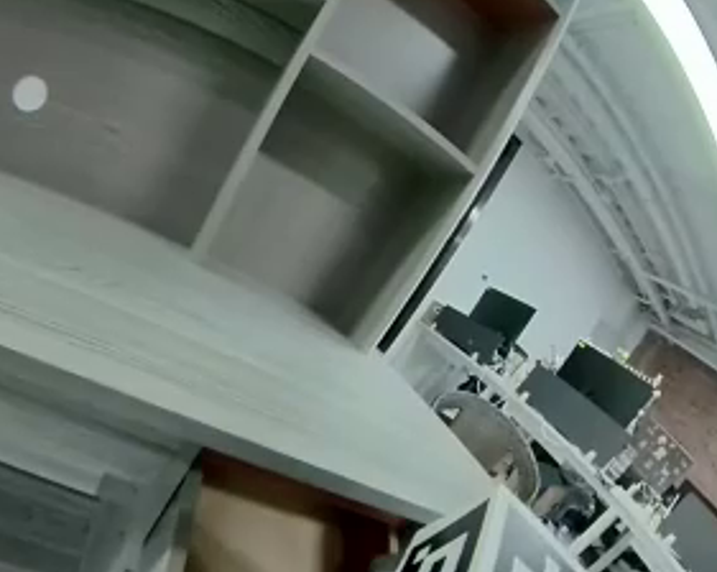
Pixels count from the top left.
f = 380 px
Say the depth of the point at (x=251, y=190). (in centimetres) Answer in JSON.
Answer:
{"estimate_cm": 53.1}
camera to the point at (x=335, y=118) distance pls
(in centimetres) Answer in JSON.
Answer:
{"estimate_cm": 55.1}
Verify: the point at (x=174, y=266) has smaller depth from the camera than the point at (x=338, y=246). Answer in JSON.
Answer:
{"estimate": true}
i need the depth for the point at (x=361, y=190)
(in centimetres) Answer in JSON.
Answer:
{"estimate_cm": 59.2}
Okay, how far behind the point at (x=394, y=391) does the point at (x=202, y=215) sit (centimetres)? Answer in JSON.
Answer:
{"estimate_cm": 9.1}
